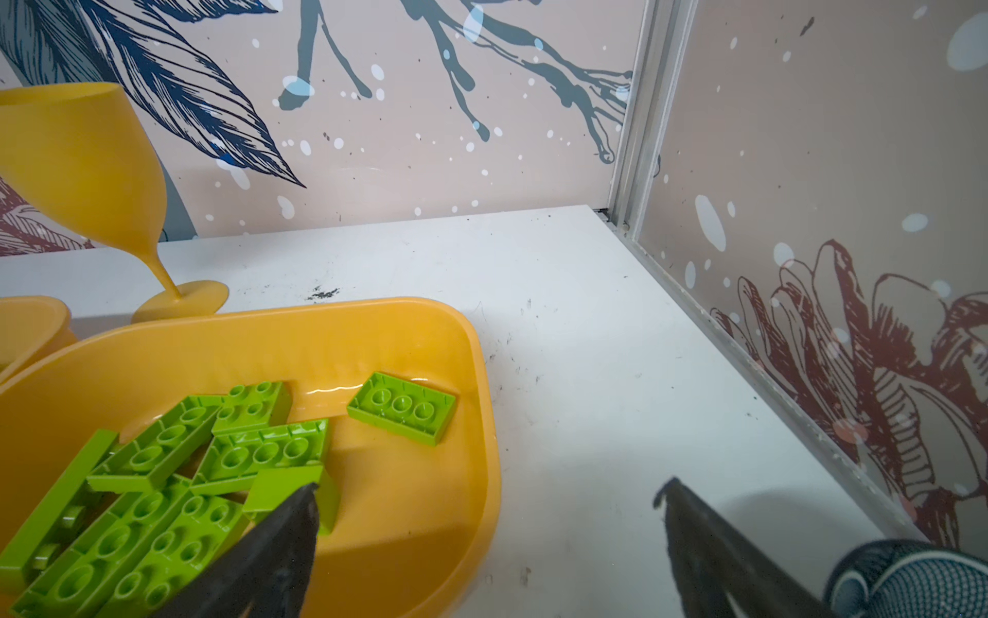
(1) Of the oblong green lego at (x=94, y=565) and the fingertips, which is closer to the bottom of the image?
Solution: the oblong green lego at (x=94, y=565)
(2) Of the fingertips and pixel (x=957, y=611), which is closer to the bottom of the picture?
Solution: pixel (x=957, y=611)
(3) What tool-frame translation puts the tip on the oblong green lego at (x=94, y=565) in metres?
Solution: left: 0.182 m, then down: 0.085 m, then forward: 0.032 m
